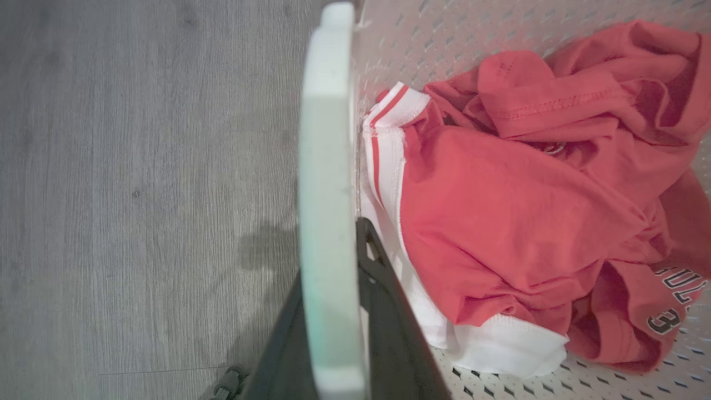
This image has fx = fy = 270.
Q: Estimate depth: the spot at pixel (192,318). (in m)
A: Approximately 0.346 m.
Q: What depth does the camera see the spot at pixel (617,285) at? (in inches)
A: Approximately 6.3 in.
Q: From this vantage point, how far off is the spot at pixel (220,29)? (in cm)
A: Approximately 37.5 cm.
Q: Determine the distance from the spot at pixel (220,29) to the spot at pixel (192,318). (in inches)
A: Approximately 15.5 in.
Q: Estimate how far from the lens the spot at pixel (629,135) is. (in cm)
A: Approximately 14.3 cm.
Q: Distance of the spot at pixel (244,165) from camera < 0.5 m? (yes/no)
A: Yes.
